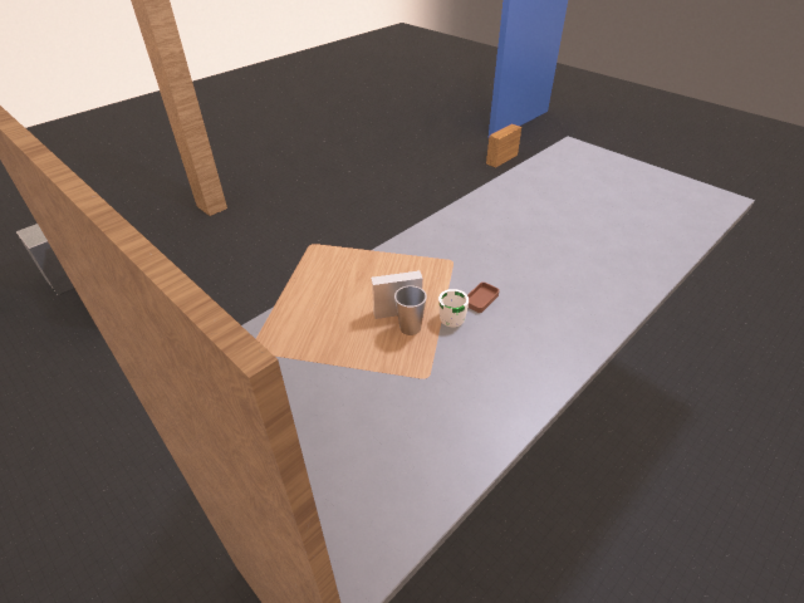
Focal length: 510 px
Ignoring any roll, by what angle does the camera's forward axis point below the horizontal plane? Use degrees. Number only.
42
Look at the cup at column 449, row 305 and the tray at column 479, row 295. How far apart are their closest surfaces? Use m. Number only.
0.022
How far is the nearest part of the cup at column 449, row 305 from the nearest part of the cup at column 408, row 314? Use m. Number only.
0.037
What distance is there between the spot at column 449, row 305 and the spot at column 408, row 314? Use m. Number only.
0.137
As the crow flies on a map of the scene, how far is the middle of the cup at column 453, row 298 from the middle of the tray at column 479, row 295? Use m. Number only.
0.097
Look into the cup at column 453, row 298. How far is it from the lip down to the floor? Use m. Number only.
0.056
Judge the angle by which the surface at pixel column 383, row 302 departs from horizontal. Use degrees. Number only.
90
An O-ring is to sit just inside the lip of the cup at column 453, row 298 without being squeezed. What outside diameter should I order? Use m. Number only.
0.056
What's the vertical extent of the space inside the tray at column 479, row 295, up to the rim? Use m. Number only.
0.014
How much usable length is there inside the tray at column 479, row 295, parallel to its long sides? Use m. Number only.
0.082
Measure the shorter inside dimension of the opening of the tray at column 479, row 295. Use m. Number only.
0.047
